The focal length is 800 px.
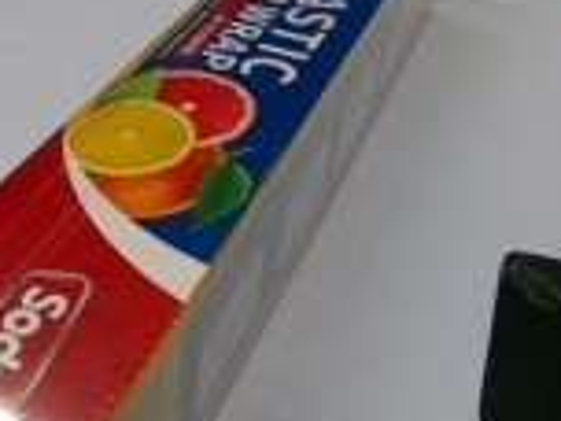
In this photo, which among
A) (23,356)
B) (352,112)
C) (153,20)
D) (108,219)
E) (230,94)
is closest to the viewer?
(23,356)

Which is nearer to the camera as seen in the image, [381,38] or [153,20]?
[381,38]

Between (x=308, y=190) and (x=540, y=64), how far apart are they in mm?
173

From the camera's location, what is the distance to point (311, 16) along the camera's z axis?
23.7cm

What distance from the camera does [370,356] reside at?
219 millimetres

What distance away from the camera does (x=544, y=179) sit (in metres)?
0.293

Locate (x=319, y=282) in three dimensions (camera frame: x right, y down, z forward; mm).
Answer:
(10, 21, 239)

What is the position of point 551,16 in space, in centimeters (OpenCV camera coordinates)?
(11.6, -8.6, 39.6)

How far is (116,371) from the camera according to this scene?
5.06 inches

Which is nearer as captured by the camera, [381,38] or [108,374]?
[108,374]

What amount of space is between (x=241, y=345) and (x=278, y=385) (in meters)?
0.016

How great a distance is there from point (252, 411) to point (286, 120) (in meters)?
0.071

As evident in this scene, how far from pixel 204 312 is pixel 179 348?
1.2 cm

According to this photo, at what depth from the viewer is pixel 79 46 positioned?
0.338 m

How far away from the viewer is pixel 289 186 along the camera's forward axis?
7.75 inches

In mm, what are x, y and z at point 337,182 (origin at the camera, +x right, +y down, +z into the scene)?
(17, -9, 266)

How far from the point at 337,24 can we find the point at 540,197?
9.7cm

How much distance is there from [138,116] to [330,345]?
8.1 centimetres

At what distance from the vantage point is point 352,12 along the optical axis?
0.792 feet

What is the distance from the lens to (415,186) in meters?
0.282

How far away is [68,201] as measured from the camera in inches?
6.27

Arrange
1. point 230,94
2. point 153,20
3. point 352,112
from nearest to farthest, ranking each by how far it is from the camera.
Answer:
point 230,94 → point 352,112 → point 153,20

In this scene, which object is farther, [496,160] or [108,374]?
[496,160]
